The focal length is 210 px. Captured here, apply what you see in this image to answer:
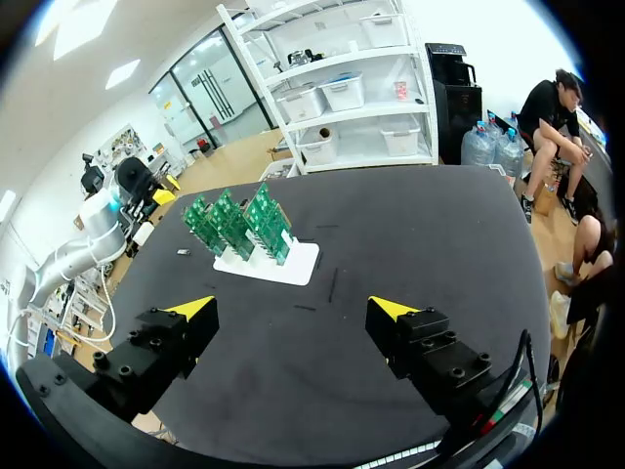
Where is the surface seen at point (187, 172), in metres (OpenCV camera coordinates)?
(-2.341, -1.146, 3.776)

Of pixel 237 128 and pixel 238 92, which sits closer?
pixel 238 92

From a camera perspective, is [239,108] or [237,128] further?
[237,128]

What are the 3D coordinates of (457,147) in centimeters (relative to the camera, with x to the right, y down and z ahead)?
(120.4, -60.6, 113.0)

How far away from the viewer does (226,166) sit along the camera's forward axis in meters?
2.969

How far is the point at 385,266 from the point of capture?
0.931 ft

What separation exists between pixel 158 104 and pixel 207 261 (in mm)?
4962

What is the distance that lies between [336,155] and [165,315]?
1.716 m

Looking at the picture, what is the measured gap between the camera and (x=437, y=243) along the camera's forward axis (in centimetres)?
26.9

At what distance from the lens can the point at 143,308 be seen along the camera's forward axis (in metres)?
0.421

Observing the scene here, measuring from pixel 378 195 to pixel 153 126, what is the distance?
4.937 m

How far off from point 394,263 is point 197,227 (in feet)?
1.097

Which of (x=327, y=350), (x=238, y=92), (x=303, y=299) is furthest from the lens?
(x=238, y=92)

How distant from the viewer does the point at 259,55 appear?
227.1cm

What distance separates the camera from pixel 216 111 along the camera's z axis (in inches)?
133.08

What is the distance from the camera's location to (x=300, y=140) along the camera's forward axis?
1.626 m

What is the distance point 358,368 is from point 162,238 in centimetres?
71.9

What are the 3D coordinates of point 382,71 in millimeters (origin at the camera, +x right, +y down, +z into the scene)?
(681, -1264, 1222)

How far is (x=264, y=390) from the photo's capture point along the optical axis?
8.48 inches

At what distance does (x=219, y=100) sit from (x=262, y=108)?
3.011ft

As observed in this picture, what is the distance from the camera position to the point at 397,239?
0.304 metres

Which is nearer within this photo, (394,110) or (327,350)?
(327,350)

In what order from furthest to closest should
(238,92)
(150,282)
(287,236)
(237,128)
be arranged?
(237,128) > (238,92) > (150,282) > (287,236)
